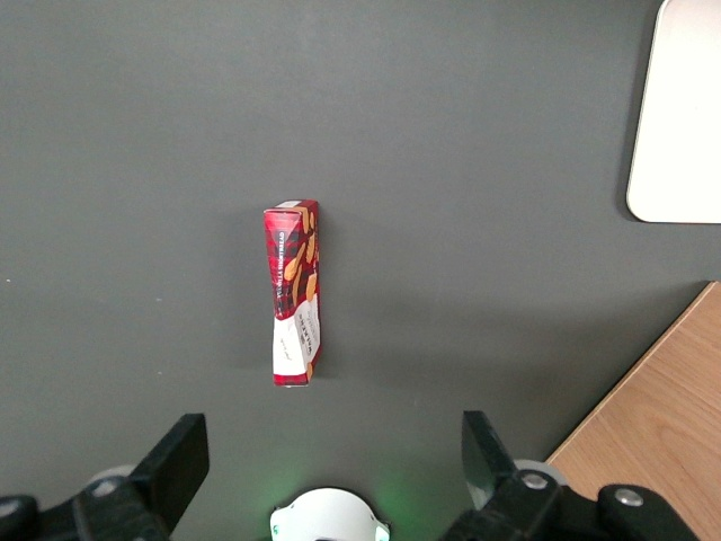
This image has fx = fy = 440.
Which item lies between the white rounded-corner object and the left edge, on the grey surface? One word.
Box
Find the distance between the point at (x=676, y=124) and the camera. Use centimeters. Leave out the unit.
52.1
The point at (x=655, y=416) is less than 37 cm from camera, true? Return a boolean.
False
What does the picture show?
A robot gripper faces a grey surface with a red and white snack box on it, a white object at the upper right and a wooden surface at the lower right.
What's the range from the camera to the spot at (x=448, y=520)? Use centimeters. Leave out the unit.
68.7
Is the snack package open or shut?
It looks shut.
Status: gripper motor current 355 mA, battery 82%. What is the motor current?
355 mA
